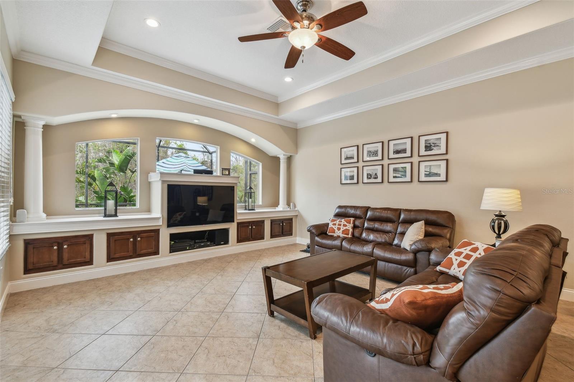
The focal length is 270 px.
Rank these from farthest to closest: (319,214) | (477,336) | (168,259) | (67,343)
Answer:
(319,214) > (168,259) > (67,343) > (477,336)

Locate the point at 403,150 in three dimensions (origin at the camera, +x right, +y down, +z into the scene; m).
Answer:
(2.04, -0.71, 4.68)

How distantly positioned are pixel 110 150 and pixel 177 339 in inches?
148

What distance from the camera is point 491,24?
303cm

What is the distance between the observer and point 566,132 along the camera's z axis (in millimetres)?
3191

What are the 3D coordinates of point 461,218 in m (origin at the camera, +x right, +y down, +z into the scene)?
(2.63, 0.41, 4.00)

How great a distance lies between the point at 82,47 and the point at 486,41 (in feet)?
15.7

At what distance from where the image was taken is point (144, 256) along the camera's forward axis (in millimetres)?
4387

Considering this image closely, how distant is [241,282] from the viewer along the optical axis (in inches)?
147

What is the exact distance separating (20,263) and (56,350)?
1.94 meters

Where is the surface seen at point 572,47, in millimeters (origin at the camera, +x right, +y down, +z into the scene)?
(3293, -1662, 3078)

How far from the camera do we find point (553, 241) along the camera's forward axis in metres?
1.82

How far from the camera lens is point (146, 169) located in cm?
496

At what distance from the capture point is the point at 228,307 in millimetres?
2943

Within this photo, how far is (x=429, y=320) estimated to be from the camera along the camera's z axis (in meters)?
1.32

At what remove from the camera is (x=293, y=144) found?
6.55 meters

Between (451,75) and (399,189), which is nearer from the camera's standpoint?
(451,75)

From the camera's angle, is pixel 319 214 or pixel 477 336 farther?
pixel 319 214

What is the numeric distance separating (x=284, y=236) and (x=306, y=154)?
2.06m

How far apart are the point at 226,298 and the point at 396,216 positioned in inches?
116

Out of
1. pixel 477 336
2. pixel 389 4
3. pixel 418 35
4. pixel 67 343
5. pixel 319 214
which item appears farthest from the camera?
pixel 319 214

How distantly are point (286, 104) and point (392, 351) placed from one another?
5199mm
